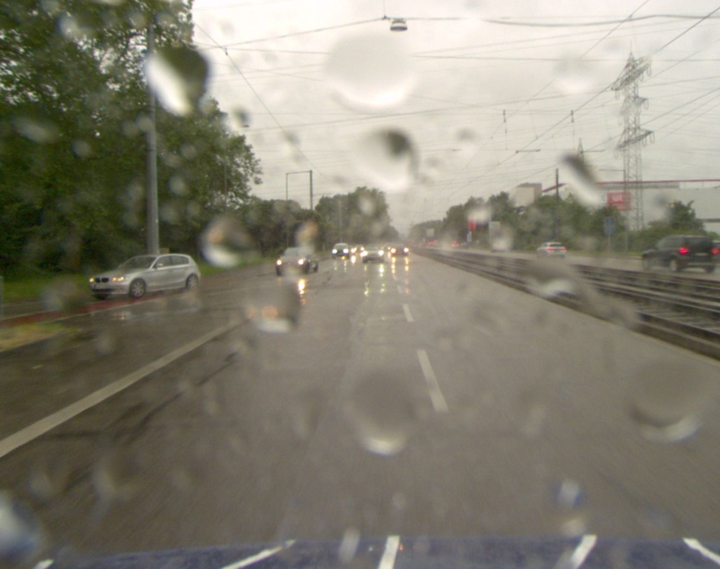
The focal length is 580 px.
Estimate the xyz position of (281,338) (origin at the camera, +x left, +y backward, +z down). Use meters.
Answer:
(1.33, -10.47, 0.92)

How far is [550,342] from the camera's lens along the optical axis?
8.95 m

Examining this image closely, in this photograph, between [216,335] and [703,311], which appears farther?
[703,311]

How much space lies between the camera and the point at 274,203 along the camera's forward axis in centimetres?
5221

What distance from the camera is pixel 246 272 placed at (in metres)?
34.2

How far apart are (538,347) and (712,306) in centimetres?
775

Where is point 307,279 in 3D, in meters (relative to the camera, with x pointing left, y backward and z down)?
(2.29, -27.04, -0.33)

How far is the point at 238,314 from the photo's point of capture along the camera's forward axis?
46.5 ft

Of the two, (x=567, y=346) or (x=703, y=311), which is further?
(x=703, y=311)

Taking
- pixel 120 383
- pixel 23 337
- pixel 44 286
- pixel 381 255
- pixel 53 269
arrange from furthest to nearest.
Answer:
pixel 381 255
pixel 53 269
pixel 44 286
pixel 23 337
pixel 120 383

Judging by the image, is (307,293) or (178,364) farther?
(307,293)

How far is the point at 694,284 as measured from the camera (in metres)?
18.8

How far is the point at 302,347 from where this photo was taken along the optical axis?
9.40 meters

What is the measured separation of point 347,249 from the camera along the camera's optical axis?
6115 cm

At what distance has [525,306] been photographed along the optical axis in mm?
13588

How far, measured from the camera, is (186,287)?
69.7 feet

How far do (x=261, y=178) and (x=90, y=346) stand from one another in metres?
32.1

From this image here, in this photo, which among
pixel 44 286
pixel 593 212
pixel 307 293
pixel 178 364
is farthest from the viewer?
pixel 593 212

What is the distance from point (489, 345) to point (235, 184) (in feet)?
120

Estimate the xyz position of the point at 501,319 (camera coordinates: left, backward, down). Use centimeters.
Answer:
(-294, -1173, 69)

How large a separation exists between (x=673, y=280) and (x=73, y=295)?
22.1 metres

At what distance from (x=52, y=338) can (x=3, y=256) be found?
22407mm

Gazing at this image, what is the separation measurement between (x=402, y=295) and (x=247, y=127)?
2163 cm
